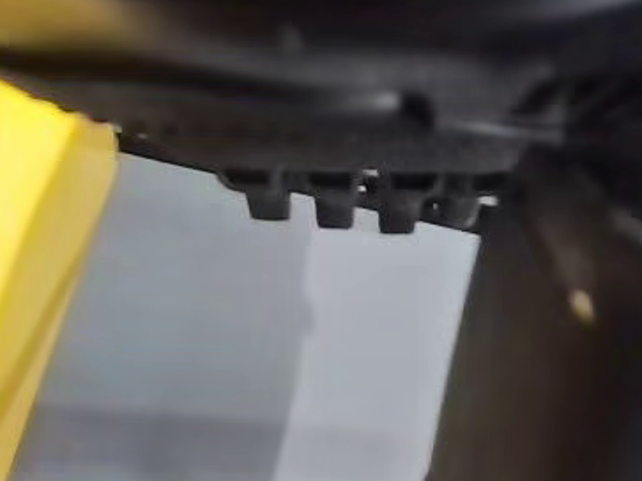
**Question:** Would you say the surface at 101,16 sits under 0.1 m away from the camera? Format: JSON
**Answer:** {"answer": true}

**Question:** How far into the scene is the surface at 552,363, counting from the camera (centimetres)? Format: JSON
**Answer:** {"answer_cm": 4.9}

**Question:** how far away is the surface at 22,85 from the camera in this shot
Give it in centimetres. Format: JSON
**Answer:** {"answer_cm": 5.9}

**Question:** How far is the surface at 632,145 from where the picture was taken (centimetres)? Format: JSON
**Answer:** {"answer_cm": 5.0}

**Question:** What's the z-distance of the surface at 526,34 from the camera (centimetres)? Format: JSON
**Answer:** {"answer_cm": 4.6}

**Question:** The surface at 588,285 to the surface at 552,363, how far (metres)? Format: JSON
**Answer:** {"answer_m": 0.009}

